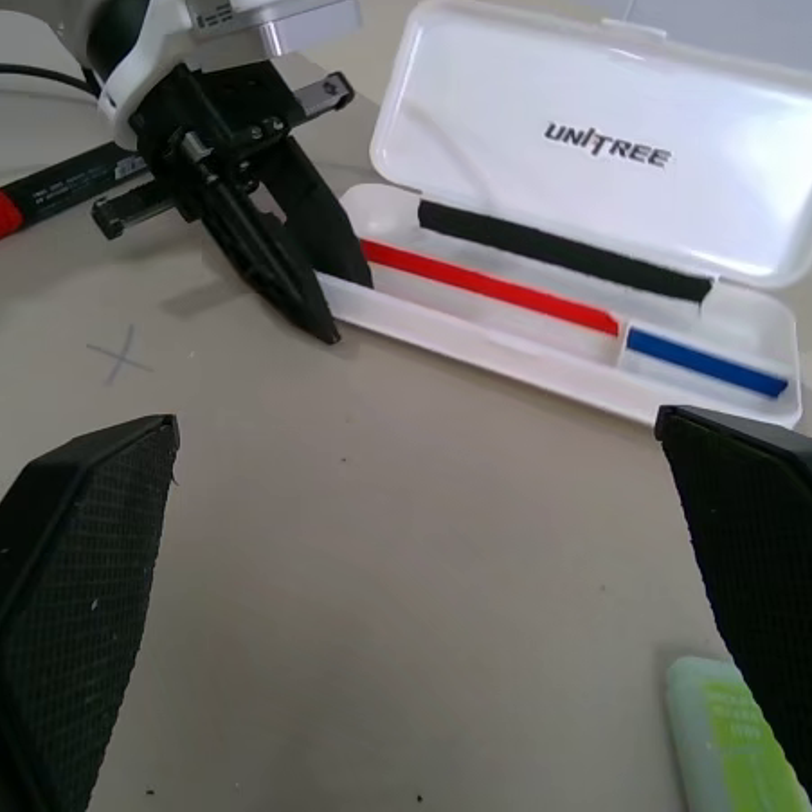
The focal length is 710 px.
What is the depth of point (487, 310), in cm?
27.9
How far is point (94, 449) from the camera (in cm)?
8.2
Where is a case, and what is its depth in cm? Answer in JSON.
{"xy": [685, 159], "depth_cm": 28.2}
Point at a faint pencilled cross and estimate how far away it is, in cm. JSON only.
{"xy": [119, 357], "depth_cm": 24.5}
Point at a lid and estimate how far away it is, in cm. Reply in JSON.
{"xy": [609, 135], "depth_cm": 28.9}
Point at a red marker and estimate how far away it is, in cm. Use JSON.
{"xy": [36, 198], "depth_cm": 29.2}
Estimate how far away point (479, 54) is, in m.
0.297
